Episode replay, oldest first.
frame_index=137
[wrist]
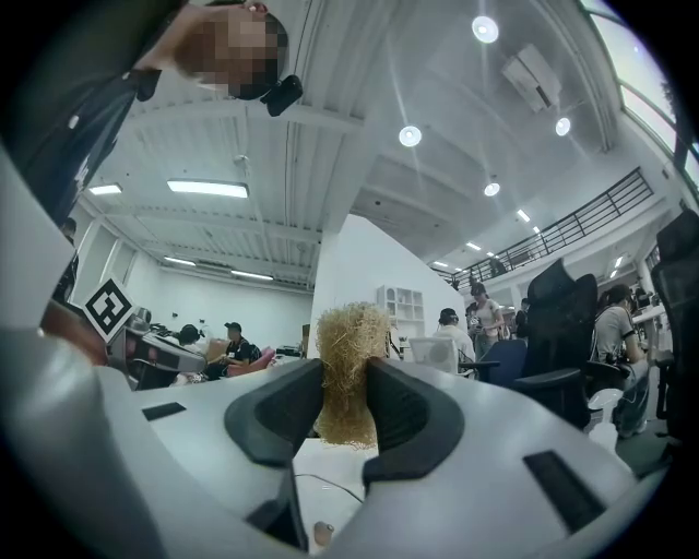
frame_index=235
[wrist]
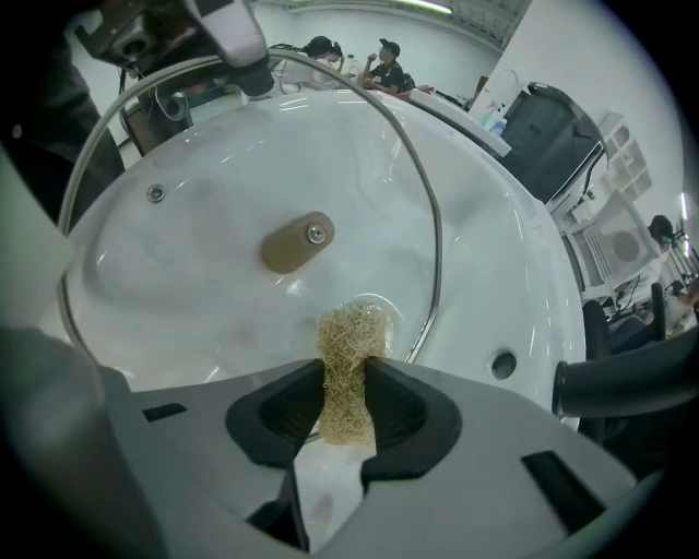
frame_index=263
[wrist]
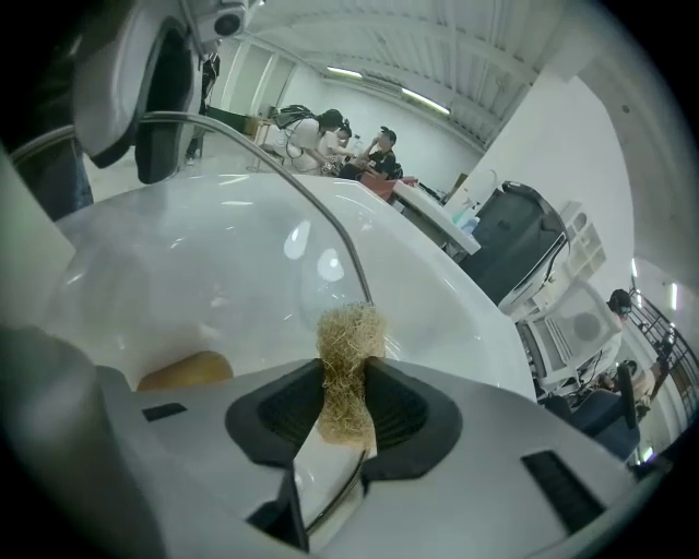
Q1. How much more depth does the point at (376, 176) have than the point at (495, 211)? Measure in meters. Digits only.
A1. 1.1

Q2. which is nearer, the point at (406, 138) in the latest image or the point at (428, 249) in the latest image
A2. point at (428, 249) in the latest image

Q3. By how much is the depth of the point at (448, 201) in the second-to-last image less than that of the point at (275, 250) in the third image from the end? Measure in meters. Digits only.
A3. 3.4

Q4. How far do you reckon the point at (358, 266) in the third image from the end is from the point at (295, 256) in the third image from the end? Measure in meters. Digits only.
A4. 1.6

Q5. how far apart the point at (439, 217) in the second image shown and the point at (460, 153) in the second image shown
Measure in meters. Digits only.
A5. 0.1

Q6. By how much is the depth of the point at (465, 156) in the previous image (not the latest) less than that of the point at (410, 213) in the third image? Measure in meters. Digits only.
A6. 0.6

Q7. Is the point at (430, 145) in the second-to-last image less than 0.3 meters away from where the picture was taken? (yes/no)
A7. Yes.

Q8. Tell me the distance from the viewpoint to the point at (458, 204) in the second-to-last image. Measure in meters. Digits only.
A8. 0.2

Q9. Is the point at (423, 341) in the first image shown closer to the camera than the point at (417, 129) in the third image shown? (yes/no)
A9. Yes.

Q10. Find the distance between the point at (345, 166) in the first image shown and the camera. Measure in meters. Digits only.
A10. 1.5

